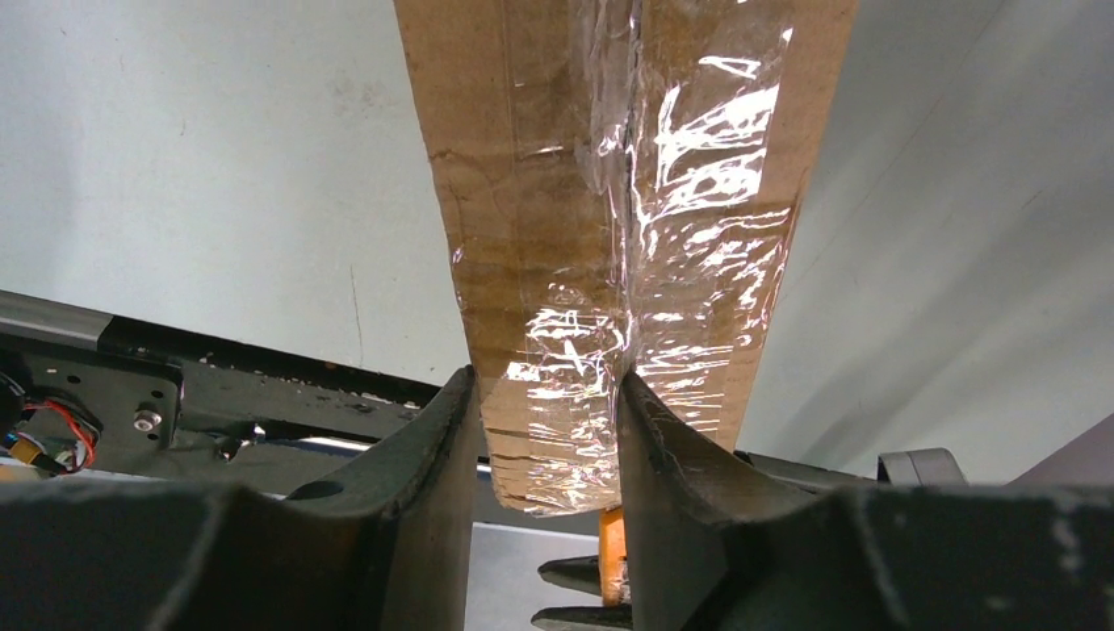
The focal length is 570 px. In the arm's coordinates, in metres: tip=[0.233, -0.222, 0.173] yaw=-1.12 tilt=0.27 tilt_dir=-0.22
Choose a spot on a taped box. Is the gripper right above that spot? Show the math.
Taped box: pixel (624, 115)
Going straight down, the gripper lands at: (551, 384)
Offset right in the image ≈ 0.012 m
Offset up in the image ≈ 0.072 m
Image right, in the arm's axes = (cos(yaw), sin(yaw)) = (cos(-1.12), sin(-1.12)) = (0.436, -0.900)
Image up, in the arm's axes = (-sin(yaw), cos(yaw)) = (0.900, 0.436)
Move = offset right × image right + offset up × image up = 0.012 × (0.436, -0.900) + 0.072 × (0.900, 0.436) = (0.070, 0.021) m
Goal = tip + move = (0.233, -0.222) + (0.070, 0.021) = (0.303, -0.201) m
Distance to move = √(0.070² + 0.021²) = 0.073 m
Lined up (within 0.02 m)? 0.073 ≥ 0.02, so no
